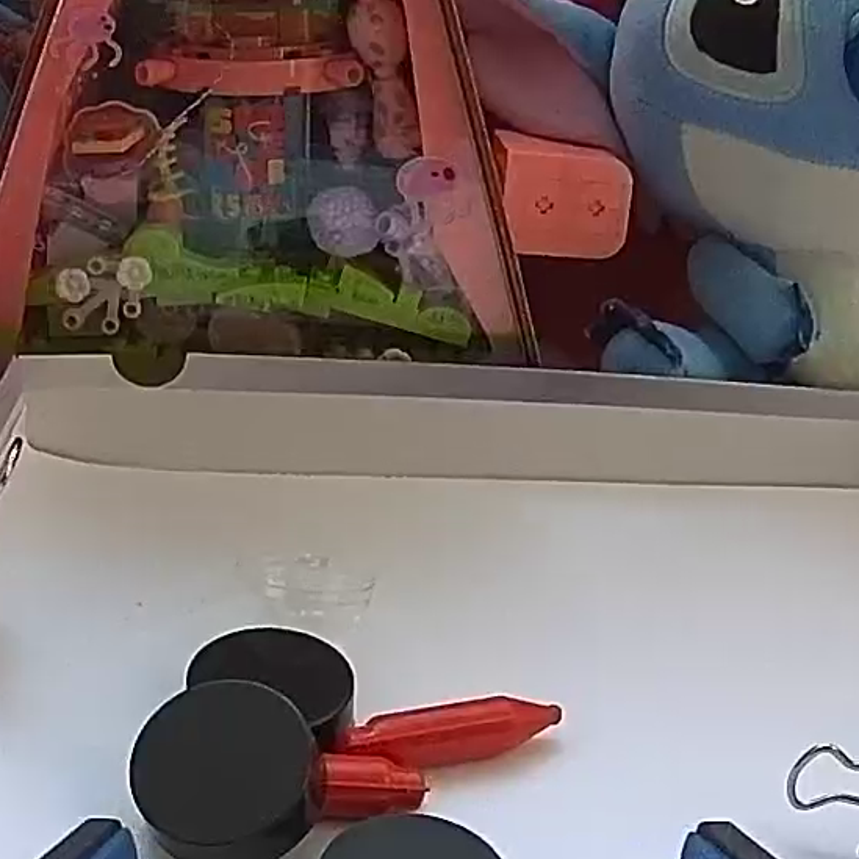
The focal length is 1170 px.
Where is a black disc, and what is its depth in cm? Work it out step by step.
Pixel: (218, 769)
Endpoints: (130, 776), (312, 776)
Apparent span = 312 − 130 = 182 px
Physical span ≈ 3.2 cm
Depth = focal length × physical span / apparent span = 1170 × 3.2 / 182 = 20.6 cm
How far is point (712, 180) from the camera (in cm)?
32.1
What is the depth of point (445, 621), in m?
0.266
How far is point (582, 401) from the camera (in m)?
0.320
